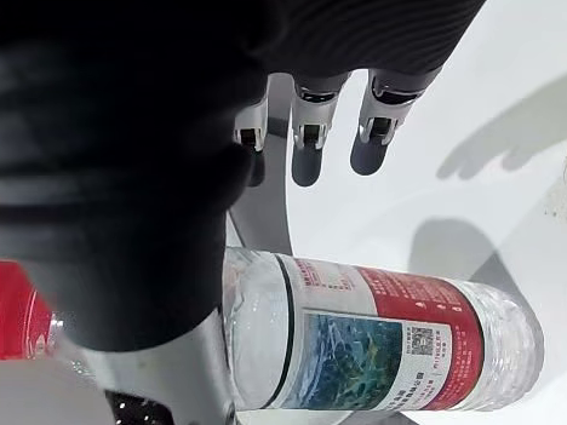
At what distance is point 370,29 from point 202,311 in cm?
5.3

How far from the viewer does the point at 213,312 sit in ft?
0.192

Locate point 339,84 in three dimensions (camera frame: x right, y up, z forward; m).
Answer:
(0.017, 0.039, 0.118)

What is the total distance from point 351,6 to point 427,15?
0.014 meters

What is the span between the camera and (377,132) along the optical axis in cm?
14.5

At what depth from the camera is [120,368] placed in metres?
0.052

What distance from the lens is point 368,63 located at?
75 mm

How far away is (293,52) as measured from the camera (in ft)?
0.219

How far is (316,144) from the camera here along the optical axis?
164 mm

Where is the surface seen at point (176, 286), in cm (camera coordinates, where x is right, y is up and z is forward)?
(-1.5, -1.1, 5.1)

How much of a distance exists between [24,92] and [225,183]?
0.025 meters

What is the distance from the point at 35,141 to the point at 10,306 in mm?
79

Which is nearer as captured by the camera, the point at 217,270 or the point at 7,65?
the point at 7,65

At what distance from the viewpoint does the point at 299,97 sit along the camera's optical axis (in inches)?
5.11

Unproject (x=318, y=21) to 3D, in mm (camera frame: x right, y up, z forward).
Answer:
(5, 29, 59)

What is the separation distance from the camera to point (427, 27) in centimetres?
6.6

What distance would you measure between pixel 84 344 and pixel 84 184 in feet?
0.085

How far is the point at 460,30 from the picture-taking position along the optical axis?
7.6cm
